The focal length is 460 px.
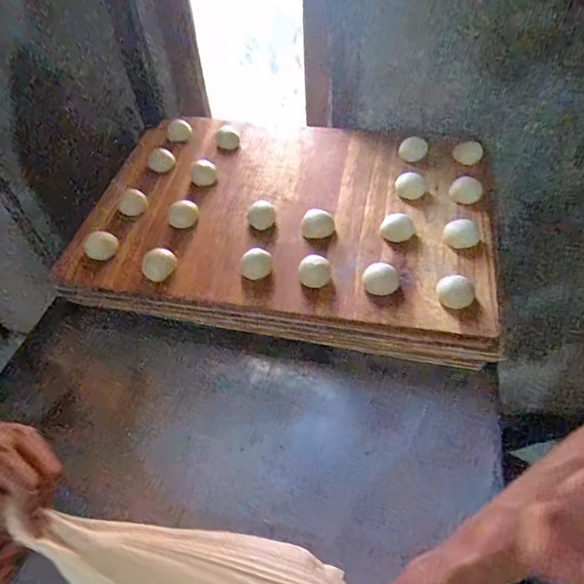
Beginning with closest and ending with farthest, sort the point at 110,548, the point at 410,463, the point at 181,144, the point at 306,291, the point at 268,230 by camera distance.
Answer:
the point at 110,548 → the point at 410,463 → the point at 306,291 → the point at 268,230 → the point at 181,144

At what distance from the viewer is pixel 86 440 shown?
1.720 ft

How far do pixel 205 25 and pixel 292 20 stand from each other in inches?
12.42

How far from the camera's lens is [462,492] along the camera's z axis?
484mm

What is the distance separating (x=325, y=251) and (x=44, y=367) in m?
0.390

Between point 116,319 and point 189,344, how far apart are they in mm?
109

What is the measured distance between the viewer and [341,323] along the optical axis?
0.576 metres

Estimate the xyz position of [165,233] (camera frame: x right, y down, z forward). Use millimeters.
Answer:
(-191, -89, 695)

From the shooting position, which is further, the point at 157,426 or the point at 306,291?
the point at 306,291

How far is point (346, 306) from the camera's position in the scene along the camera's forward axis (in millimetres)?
586

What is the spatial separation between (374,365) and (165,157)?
0.515 meters

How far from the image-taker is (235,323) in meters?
0.606

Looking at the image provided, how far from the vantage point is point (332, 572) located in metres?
0.431

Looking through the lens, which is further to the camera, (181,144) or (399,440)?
(181,144)

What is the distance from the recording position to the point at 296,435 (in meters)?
0.540

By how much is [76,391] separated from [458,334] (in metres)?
0.465

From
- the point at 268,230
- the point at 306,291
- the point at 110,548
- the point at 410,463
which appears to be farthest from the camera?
the point at 268,230

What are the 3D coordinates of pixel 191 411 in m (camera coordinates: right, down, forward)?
(-0.121, 0.144, 0.555)

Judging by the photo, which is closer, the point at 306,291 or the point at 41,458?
the point at 41,458

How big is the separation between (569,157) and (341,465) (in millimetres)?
409

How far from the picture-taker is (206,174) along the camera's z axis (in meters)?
0.767

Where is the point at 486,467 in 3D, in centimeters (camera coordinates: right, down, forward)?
(20.8, 18.8, 49.3)

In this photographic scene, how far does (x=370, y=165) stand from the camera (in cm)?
77.6
